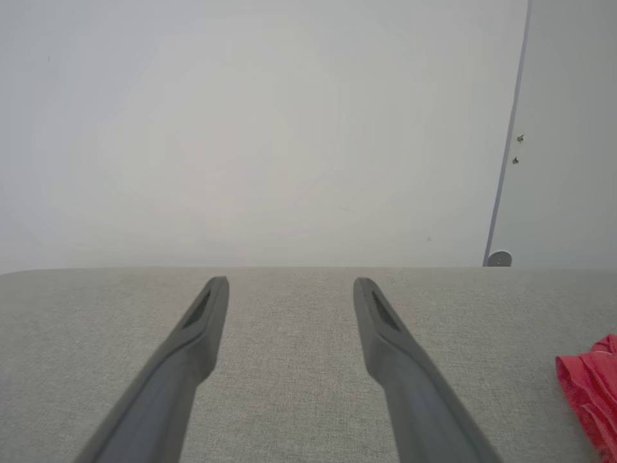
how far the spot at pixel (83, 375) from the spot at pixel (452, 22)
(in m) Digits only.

0.635

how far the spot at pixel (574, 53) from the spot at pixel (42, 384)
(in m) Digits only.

0.776

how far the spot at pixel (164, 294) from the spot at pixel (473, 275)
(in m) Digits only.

0.386

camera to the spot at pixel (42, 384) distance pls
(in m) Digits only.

0.268

